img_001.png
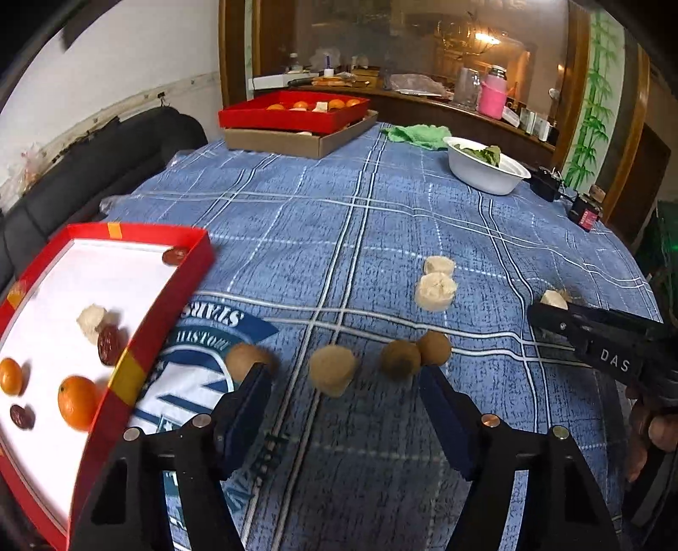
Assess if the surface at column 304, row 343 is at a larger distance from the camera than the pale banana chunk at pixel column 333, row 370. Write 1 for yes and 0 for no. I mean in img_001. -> 1
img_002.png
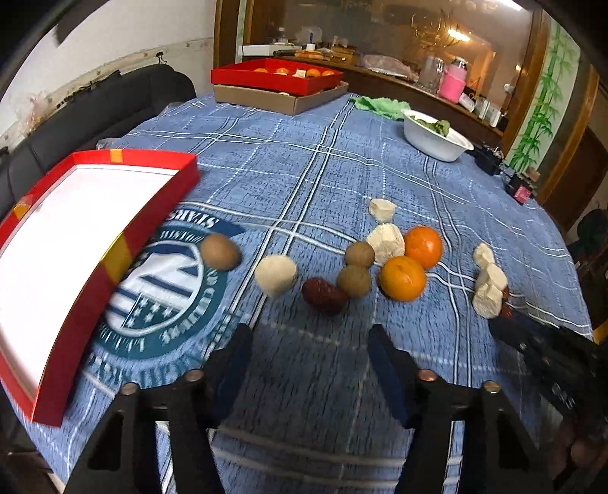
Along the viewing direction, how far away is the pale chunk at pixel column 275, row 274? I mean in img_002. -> Roughly 5.6 inches.
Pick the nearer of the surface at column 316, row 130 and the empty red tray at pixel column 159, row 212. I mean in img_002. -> The empty red tray at pixel column 159, row 212.
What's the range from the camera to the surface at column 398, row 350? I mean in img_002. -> Roughly 3.5 inches.
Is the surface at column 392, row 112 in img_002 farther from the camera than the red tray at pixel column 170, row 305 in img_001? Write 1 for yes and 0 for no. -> 1
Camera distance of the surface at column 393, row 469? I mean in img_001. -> Roughly 4.2 inches.
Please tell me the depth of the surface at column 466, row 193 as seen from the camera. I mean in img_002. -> Roughly 10.8 inches.
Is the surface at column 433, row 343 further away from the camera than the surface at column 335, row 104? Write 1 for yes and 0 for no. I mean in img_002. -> 0
